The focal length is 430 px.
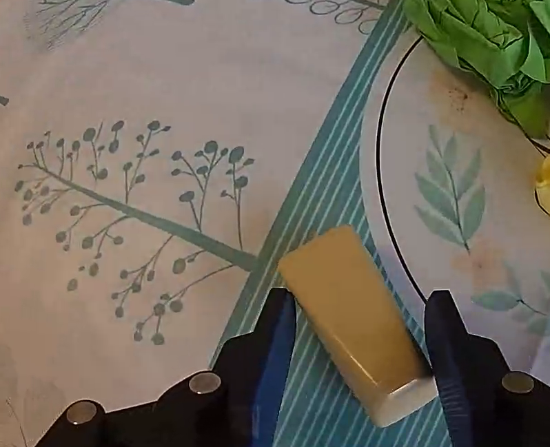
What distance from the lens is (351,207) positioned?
0.506 ft

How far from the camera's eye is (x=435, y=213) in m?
0.15

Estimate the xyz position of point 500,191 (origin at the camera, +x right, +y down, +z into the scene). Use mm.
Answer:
(87, -12, 148)

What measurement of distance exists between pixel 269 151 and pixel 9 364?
15.1cm

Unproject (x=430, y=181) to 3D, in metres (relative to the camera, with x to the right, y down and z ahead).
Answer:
(0.058, -0.016, 0.152)

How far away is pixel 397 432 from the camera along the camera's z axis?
0.13 m

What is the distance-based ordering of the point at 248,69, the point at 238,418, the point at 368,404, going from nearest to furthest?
the point at 238,418 → the point at 368,404 → the point at 248,69

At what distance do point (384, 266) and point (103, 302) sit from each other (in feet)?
0.36

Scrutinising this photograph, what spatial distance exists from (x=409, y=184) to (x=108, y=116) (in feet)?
0.43

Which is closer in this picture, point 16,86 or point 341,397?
point 341,397

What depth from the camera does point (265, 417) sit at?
8.1 cm

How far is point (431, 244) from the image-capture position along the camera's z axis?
0.483 feet

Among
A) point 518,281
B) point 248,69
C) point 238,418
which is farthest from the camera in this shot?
point 248,69

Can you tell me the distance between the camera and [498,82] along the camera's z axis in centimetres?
13.5

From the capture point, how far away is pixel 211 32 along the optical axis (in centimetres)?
18.0

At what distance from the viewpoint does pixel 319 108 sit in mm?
165

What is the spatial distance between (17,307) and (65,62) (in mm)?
120

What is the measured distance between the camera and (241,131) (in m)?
0.17

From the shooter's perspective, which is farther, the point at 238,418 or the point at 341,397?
the point at 341,397

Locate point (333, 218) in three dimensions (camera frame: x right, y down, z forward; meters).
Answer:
(0.021, -0.002, 0.154)

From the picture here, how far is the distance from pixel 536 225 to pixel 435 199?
4.3cm

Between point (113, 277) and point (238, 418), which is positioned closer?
point (238, 418)

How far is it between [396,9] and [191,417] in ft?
0.59
